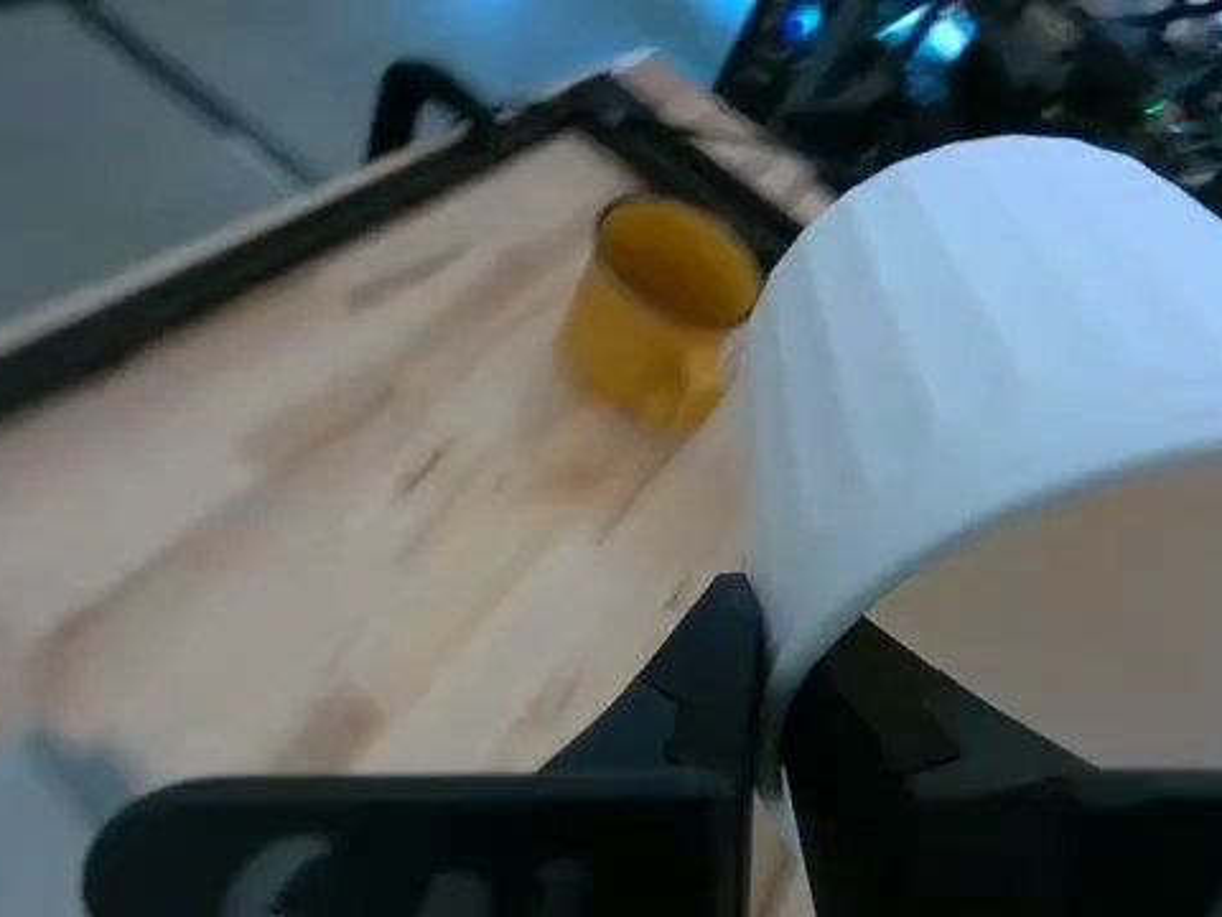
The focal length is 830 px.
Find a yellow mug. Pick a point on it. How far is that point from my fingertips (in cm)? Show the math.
Where the fingertips would meet: at (759, 611), depth ≈ 11.0 cm
Yellow mug: at (627, 357), depth ≈ 49.9 cm
Forward = object depth - fingertip depth = 49.9 - 11.0 = 38.9 cm
Right of the fingertips ≈ -4.3 cm
Down from the fingertips ≈ -8.5 cm
Straight-line distance = √(forward² + right² + down²) = √(38.9² + (-4.3)² + (-8.5)²) = 40.0 cm
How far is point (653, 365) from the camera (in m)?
0.496
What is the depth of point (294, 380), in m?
0.453
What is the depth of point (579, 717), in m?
0.412
